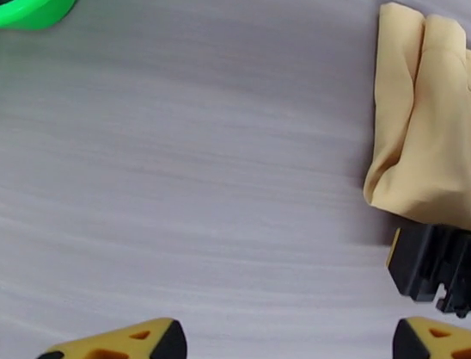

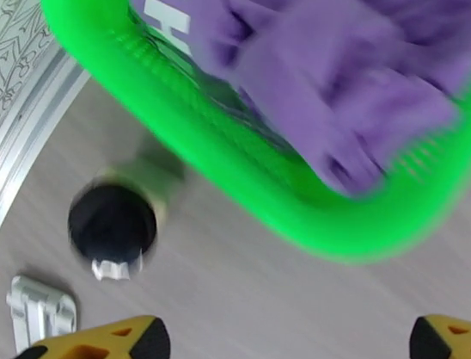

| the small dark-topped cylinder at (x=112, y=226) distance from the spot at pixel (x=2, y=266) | 18.9 cm. |
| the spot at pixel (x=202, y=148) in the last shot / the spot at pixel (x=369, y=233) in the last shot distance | 9.1 cm. |
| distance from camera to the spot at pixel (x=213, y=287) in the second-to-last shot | 28.4 cm. |
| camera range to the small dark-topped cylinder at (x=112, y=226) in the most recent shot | 15.1 cm. |
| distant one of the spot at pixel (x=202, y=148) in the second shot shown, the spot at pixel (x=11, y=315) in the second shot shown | The spot at pixel (x=11, y=315) in the second shot shown. |
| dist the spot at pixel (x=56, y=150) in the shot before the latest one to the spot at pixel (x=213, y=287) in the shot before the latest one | 17.0 cm. |
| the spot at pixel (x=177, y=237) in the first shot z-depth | 28.2 cm. |
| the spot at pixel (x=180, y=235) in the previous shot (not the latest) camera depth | 28.2 cm. |
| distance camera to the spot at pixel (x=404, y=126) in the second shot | 18.1 cm. |
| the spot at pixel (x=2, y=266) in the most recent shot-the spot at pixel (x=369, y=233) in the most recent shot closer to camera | The spot at pixel (x=369, y=233) in the most recent shot. |
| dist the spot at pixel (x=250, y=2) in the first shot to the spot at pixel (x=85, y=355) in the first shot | 31.1 cm. |
